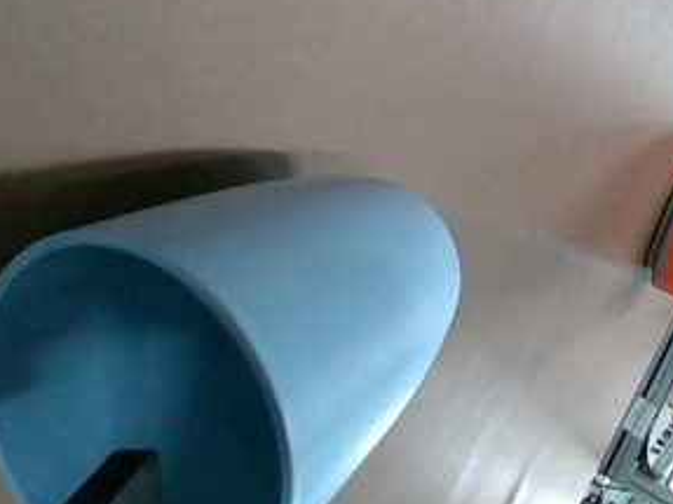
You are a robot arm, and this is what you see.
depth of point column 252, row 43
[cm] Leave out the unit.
21.7
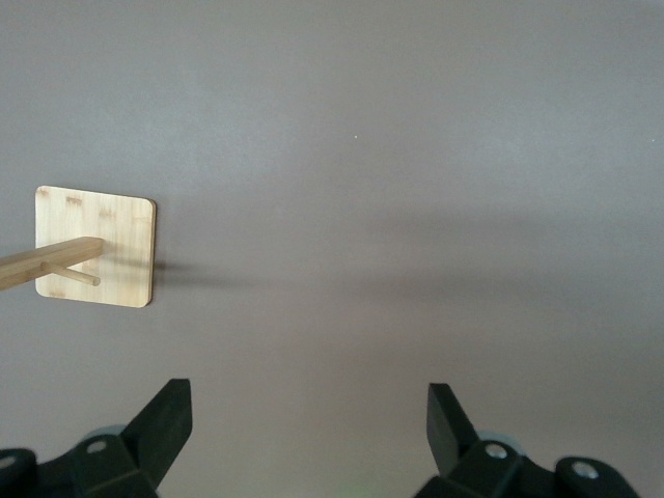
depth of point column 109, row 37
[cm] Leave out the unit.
52.9
